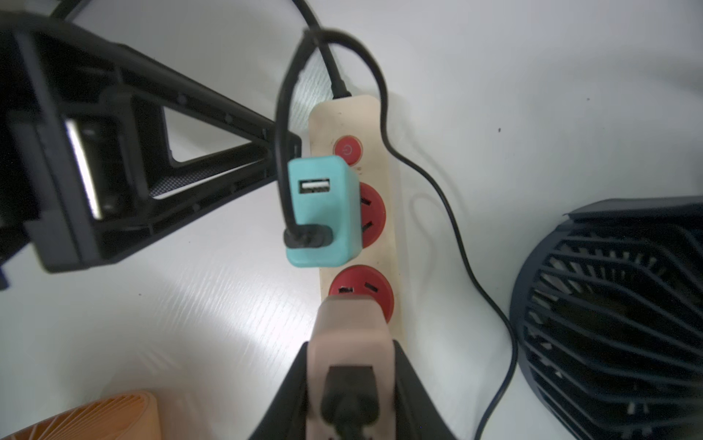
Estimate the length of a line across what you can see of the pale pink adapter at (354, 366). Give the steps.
Actual size ≈ 2.6 cm
Edges: (307, 366), (395, 366)
Size in the image = 395 − 307 = 88 px
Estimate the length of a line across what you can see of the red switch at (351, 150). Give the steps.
Actual size ≈ 1.7 cm
Edges: (337, 140), (360, 157)
Size in the image = √((360 − 337)² + (157 − 140)²) = 29 px
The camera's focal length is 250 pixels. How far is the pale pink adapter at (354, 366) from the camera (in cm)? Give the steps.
Depth = focal length × actual size / size in the image = 250 × 2.6 / 88 = 7.4 cm
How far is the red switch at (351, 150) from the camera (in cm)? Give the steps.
Depth = focal length × actual size / size in the image = 250 × 1.7 / 29 = 14.7 cm
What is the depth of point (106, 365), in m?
0.191
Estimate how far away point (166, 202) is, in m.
0.090
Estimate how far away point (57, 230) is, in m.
0.070
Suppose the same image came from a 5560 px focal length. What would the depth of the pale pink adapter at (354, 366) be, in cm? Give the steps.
Depth = focal length × actual size / size in the image = 5560 × 2.6 / 88 = 164.3 cm
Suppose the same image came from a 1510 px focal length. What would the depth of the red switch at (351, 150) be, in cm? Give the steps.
Depth = focal length × actual size / size in the image = 1510 × 1.7 / 29 = 88.5 cm
